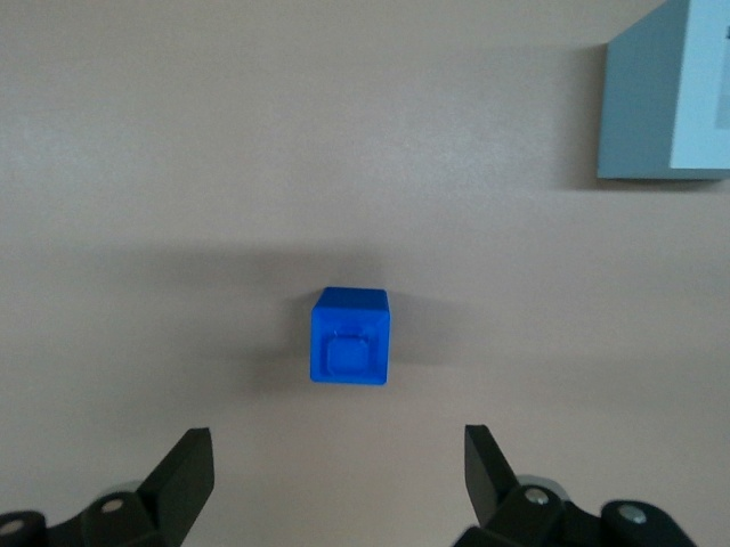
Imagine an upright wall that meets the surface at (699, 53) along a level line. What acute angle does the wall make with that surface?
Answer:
86 deg
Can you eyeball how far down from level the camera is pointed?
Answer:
82 deg
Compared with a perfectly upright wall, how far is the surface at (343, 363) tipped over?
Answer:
84 deg
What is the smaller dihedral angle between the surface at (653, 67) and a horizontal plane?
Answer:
87 deg
